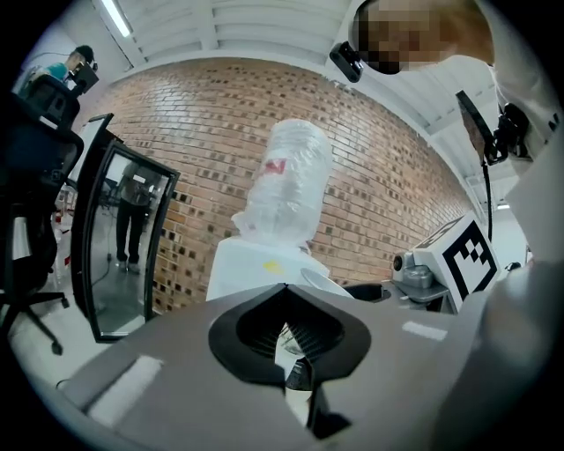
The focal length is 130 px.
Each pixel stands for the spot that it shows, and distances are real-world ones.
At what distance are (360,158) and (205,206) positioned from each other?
106.4 centimetres

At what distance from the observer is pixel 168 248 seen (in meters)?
0.639

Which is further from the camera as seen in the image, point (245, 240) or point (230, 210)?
point (230, 210)

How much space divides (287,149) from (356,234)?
679 millimetres

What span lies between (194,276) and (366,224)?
111.0 cm

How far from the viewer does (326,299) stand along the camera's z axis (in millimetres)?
78

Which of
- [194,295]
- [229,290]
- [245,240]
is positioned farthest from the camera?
[194,295]

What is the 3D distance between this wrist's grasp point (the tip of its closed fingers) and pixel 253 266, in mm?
210

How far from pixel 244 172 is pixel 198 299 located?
0.797m

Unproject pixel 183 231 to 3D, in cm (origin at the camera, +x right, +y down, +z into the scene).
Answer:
(-57.1, 4.7, 65.7)

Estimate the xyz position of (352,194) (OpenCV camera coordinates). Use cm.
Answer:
(44.2, -18.6, 79.0)

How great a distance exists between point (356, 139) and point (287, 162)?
830 millimetres

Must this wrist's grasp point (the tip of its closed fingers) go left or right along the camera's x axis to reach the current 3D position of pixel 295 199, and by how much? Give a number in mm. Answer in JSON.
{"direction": "right", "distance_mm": 27}

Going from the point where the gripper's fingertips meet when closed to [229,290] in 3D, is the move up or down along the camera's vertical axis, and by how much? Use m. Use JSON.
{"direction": "down", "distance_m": 0.110}

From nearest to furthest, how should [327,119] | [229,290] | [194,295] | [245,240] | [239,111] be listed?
1. [229,290]
2. [245,240]
3. [194,295]
4. [239,111]
5. [327,119]

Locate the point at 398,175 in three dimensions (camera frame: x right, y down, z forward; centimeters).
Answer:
(95.4, -39.3, 86.1)

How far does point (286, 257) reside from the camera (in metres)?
0.311

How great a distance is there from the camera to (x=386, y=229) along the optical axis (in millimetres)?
817

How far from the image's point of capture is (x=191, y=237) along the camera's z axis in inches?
26.08

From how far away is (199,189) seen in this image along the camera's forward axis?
0.678 metres

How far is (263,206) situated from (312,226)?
175 mm

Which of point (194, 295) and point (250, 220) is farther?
point (194, 295)

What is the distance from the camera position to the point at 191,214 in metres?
0.667

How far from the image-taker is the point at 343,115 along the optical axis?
2.698 ft

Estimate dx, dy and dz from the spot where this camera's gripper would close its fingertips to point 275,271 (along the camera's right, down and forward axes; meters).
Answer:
(-0.027, 0.062, 0.194)

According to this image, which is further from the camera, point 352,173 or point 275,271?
point 352,173

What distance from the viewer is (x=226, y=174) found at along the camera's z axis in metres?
0.701
